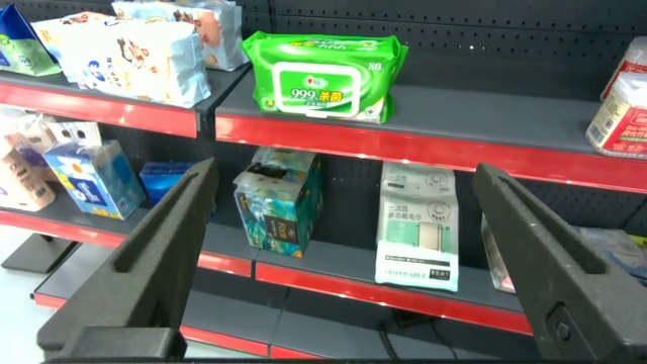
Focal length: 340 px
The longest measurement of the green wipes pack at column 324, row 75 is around 181 mm.
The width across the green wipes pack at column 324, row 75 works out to 105 mm.
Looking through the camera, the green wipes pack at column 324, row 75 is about 416 mm away.
